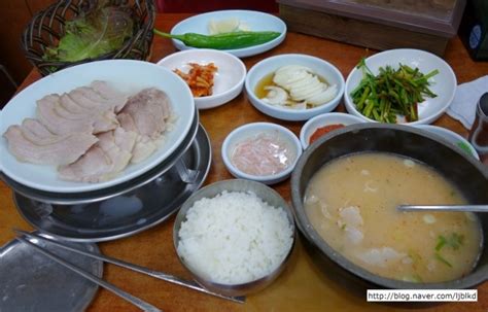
The sliced boiled pork at (47, 145) has a depth from the camera of 510 millimeters.
Looking through the camera, the bowl of sliced onion at (294, 87) is about 612 millimeters away.
The distance between the lens and the surface at (397, 142) is 460 millimeters.
